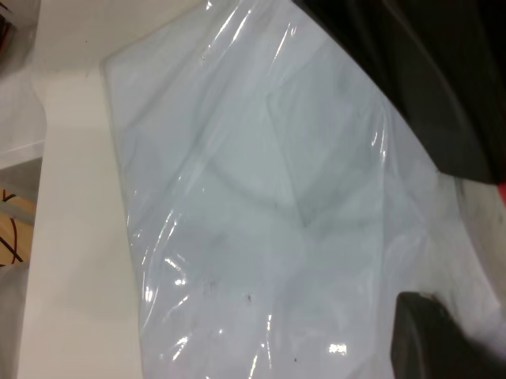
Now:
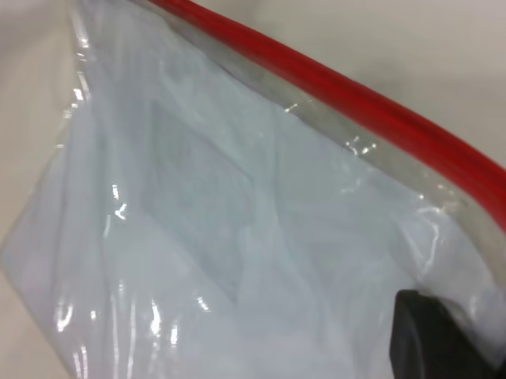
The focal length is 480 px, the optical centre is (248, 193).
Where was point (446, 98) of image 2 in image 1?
out of view
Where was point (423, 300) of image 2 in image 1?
on the gripper
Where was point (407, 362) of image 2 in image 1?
on the gripper
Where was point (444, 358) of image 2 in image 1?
on the gripper
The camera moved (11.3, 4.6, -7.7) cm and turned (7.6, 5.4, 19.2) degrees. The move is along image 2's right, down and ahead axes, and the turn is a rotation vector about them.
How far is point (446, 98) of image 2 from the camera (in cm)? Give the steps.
Same point in image 1: out of view, so can't triangulate
Depth ~ 23.8 cm
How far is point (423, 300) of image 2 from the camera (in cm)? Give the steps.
Same point in image 1: it moves with the camera, so can't triangulate
Depth ~ 11.6 cm
